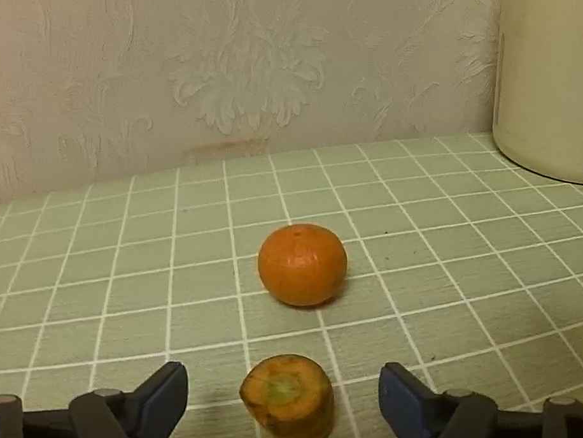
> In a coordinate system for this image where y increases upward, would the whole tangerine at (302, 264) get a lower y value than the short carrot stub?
No
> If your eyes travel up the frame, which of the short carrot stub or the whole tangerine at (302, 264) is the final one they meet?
The whole tangerine
